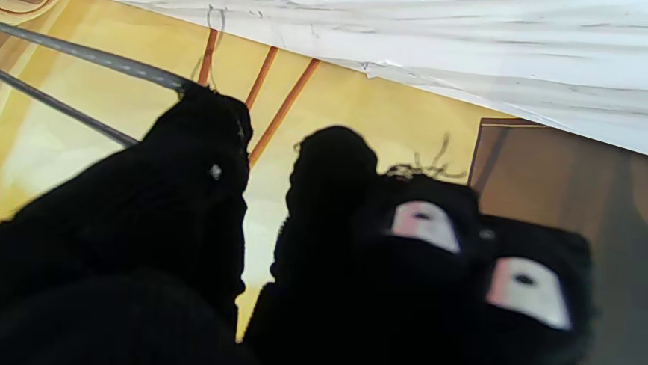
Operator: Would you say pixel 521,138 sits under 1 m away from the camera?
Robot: Yes
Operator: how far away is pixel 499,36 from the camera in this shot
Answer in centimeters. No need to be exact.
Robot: 37 cm
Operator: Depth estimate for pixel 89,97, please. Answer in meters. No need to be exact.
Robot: 0.53 m
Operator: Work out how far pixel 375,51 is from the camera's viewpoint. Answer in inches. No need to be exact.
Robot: 19 in
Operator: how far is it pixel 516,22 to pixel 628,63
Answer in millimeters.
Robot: 98 mm
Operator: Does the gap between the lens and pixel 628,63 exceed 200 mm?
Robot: Yes
